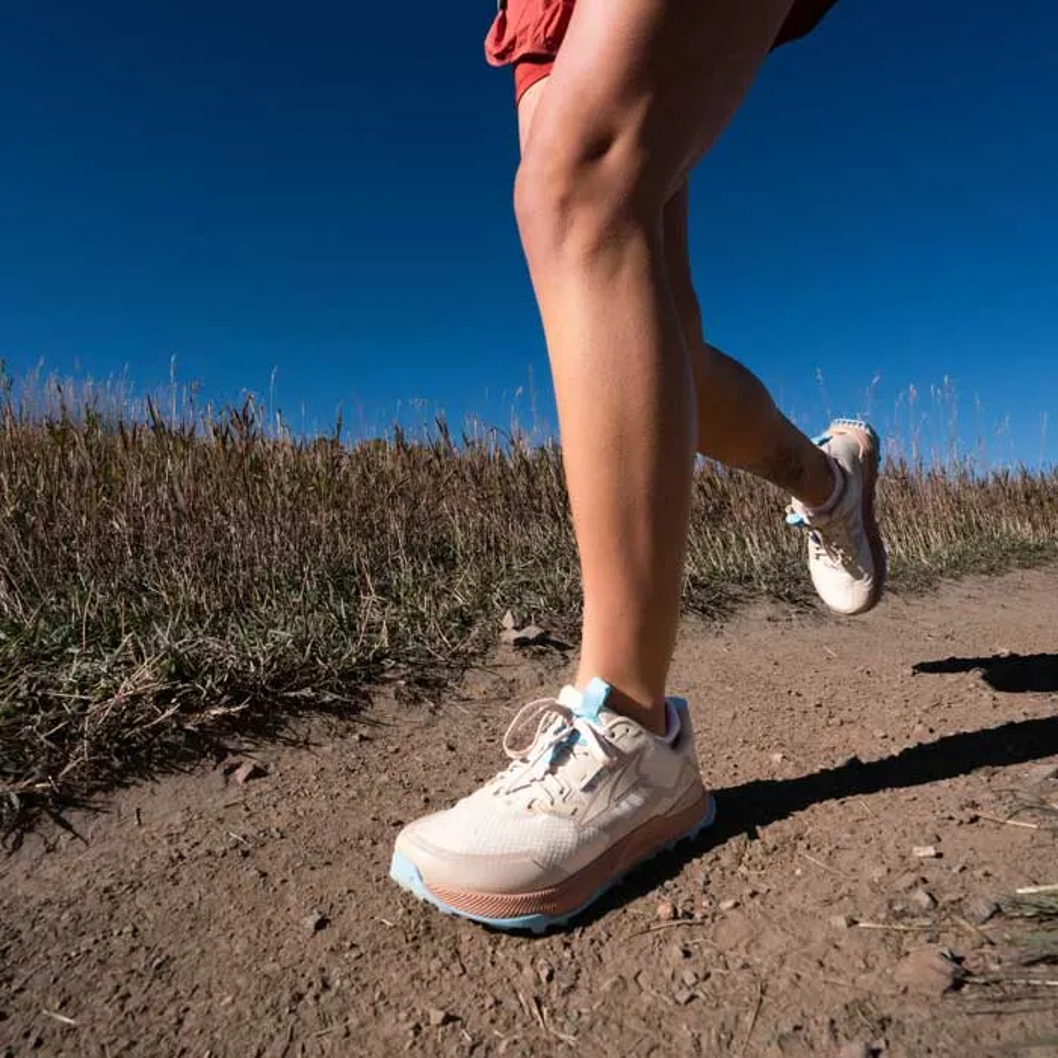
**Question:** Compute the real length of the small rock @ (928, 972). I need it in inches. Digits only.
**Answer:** 1.7

